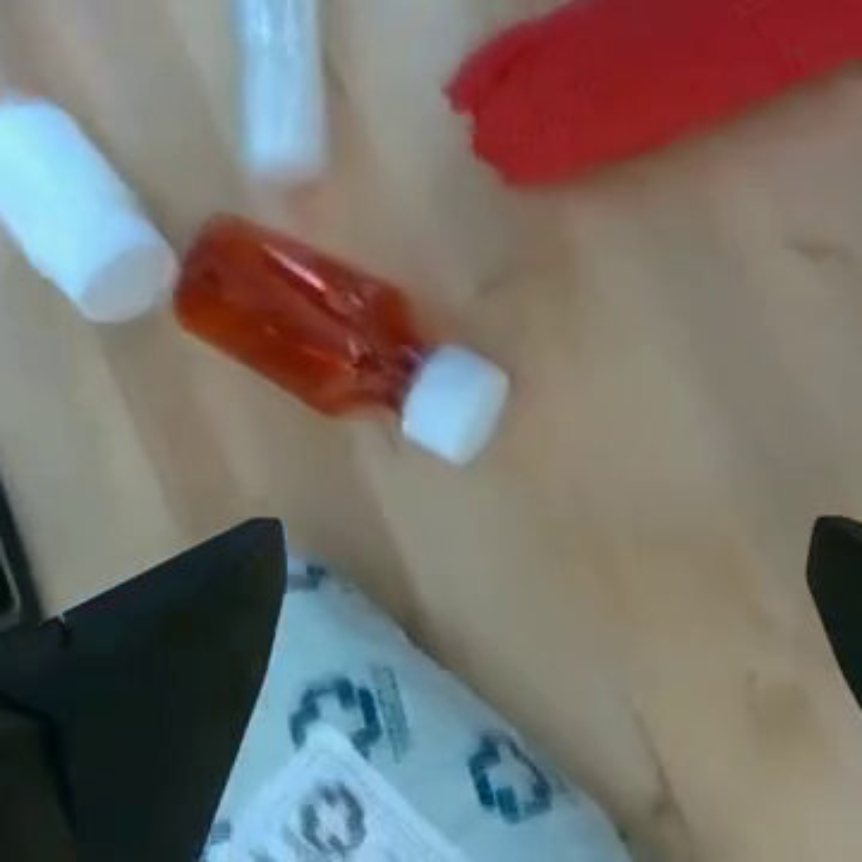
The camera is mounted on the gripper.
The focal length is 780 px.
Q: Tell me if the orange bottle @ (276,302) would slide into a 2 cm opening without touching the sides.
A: no
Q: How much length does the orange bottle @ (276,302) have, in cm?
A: 10.4 cm
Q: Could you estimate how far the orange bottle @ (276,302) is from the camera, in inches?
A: 8.7 in
